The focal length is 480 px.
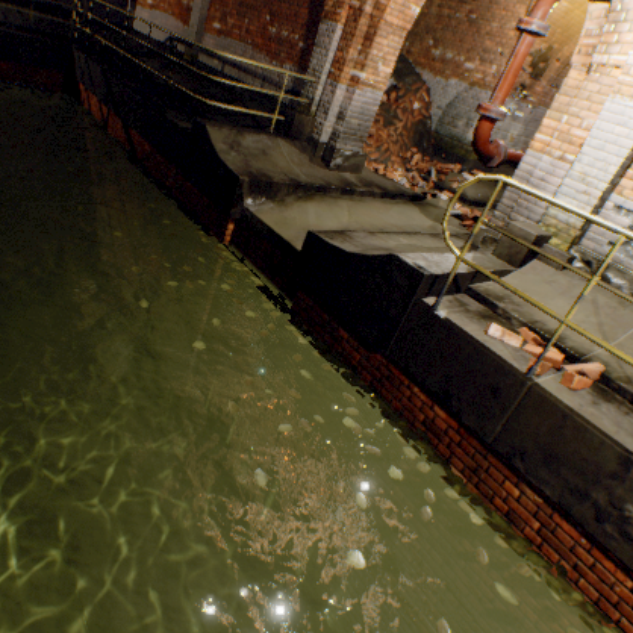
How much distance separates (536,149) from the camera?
6.19 meters

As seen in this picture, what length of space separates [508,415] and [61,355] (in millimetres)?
8508

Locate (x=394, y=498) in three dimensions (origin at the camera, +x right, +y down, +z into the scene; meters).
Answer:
(0.79, 1.90, 5.36)

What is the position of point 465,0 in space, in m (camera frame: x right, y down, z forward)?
(3.47, -7.48, 11.44)

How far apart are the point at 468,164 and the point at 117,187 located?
8.58 metres

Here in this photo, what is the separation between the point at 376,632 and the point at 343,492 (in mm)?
1491

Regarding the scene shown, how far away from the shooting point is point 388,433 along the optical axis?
17.5 feet

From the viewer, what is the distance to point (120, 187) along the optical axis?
10.3 metres

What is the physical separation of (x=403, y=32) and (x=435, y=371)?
6214mm

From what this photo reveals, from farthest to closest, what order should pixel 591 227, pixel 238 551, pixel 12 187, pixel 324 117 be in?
pixel 12 187, pixel 324 117, pixel 238 551, pixel 591 227

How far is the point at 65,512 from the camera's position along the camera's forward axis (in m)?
7.00

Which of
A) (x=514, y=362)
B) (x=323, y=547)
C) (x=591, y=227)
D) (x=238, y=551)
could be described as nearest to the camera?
(x=514, y=362)

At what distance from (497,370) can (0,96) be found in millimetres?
13562

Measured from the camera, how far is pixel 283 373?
258 inches

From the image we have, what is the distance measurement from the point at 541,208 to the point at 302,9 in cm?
599

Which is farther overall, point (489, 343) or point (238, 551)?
point (238, 551)

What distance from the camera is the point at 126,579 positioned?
6.56 metres

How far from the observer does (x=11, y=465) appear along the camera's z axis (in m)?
7.37

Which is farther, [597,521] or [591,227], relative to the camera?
[591,227]

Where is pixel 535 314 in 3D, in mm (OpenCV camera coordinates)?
(2184, -43, 5198)

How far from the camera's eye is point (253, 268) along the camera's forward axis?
23.5 ft

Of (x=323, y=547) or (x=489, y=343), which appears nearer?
(x=489, y=343)

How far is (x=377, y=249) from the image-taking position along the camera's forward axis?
579 centimetres
